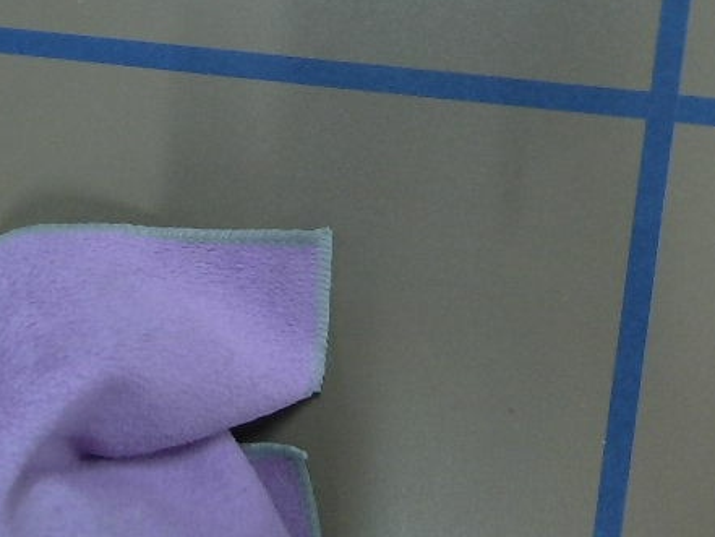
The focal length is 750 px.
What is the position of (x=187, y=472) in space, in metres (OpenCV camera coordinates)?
(-0.059, 0.070, 0.256)

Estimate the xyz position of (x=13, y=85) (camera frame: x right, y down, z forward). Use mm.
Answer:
(-136, -72, 286)

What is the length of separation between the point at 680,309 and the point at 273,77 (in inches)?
6.88

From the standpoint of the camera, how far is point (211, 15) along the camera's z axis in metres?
0.284

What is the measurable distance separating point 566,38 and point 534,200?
6.1cm

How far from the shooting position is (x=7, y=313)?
21.6 centimetres

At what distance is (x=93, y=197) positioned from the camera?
28.7 centimetres

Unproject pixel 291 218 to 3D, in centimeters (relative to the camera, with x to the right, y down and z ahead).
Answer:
(-2.6, -1.9, 28.6)

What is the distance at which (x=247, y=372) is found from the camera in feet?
0.851

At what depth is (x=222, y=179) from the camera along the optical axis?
286mm

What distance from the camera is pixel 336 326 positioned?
287mm

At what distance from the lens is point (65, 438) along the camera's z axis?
22.0cm

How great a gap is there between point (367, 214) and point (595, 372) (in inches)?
4.06

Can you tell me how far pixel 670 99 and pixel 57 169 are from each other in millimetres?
234

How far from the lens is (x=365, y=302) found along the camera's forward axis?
287 mm

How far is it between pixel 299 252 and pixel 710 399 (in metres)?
0.161

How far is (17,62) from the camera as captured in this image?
0.936 ft

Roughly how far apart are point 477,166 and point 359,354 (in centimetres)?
8.4
